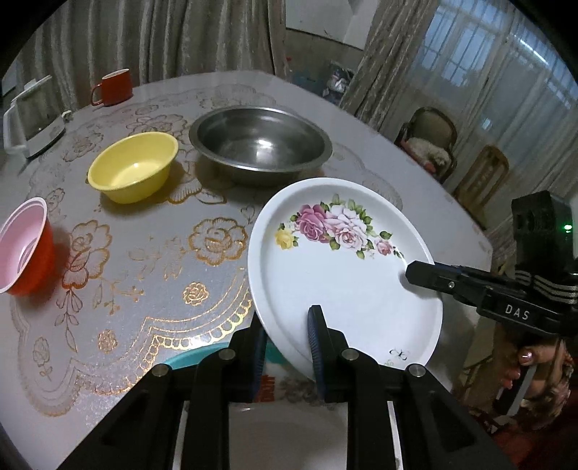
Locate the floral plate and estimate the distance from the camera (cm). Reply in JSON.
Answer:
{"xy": [340, 275], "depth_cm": 15.6}

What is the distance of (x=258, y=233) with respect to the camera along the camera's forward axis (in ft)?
0.42

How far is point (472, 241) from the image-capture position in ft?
1.10

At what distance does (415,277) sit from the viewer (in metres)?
0.16

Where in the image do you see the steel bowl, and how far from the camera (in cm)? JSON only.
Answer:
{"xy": [261, 144], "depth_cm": 30.5}

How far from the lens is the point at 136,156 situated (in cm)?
22.7

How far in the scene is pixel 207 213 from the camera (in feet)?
0.73

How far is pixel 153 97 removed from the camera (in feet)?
1.24

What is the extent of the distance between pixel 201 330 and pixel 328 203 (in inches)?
5.63

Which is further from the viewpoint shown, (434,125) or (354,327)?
(434,125)

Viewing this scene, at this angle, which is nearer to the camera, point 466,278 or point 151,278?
point 466,278

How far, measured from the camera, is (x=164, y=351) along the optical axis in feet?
0.47

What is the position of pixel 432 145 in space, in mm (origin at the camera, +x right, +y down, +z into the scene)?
(1260, -932, 1460)

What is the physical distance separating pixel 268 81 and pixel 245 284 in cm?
68.3

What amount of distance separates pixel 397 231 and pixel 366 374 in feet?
0.47

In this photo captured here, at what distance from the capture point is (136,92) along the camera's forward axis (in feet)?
1.30

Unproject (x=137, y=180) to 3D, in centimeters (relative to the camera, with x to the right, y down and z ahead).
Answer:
(-14.6, -7.0, 17.2)

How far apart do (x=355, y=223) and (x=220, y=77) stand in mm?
674

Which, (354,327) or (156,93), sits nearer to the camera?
(354,327)
